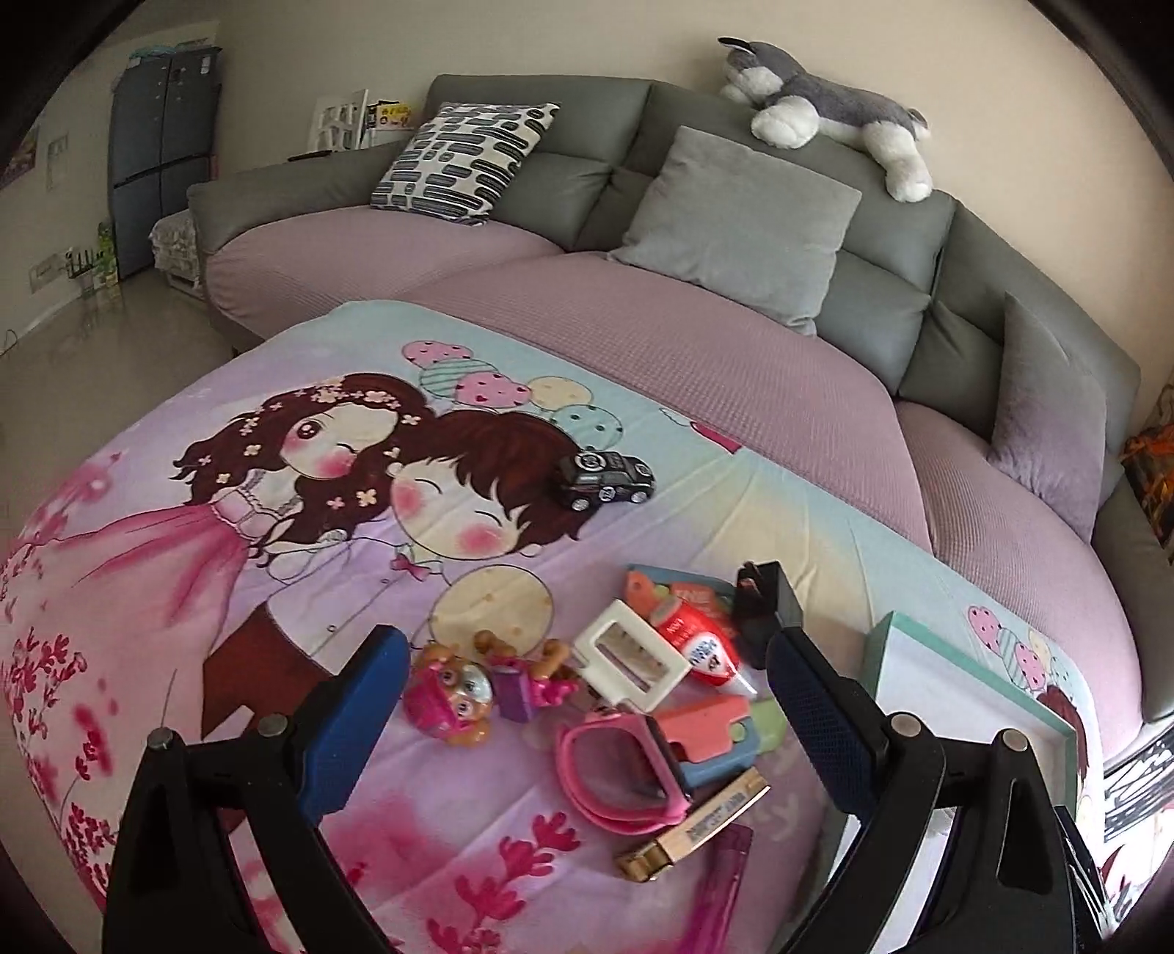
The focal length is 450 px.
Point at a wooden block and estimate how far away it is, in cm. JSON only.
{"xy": [698, 825], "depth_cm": 15.8}
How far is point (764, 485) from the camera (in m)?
0.357
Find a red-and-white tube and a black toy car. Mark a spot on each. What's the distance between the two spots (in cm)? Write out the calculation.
Red-and-white tube: pixel (693, 639), depth ~ 21.4 cm
Black toy car: pixel (605, 478), depth ~ 29.0 cm
Difference across the image ~ 9.4 cm
Depth difference = 29.0 - 21.4 = 7.6 cm
Total distance = sqrt(difference across the image**2 + depth difference**2) = sqrt(9.4**2 + 7.6**2) = 12.1 cm
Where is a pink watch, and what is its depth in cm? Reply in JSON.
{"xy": [624, 764], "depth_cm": 18.9}
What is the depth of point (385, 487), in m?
0.274
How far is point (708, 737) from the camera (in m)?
0.191
